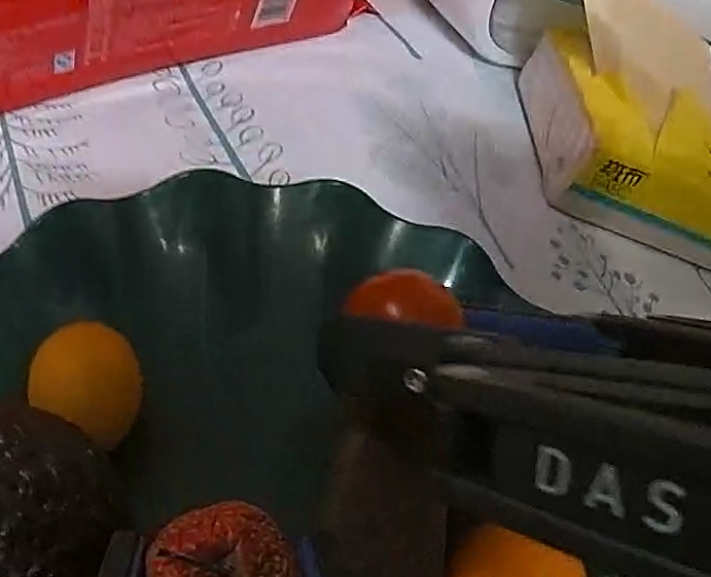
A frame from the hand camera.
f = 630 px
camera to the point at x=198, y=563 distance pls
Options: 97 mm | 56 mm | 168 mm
97 mm
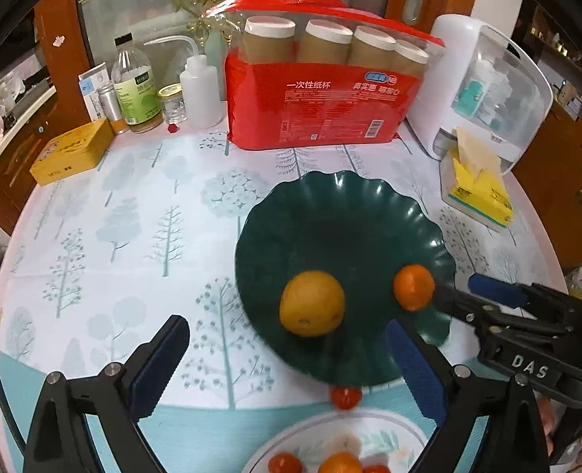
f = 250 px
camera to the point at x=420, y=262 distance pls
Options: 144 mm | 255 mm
255 mm
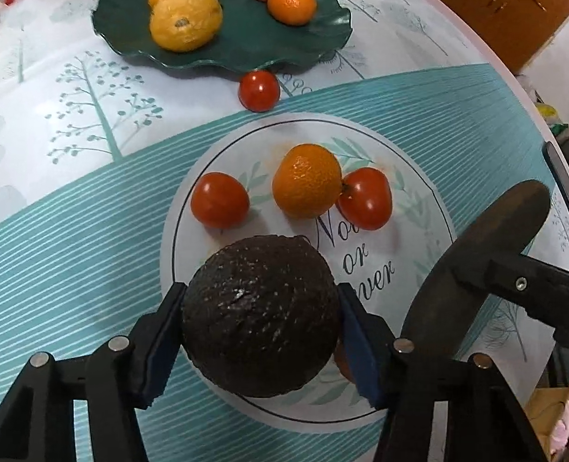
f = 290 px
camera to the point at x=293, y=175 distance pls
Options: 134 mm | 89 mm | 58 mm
134 mm
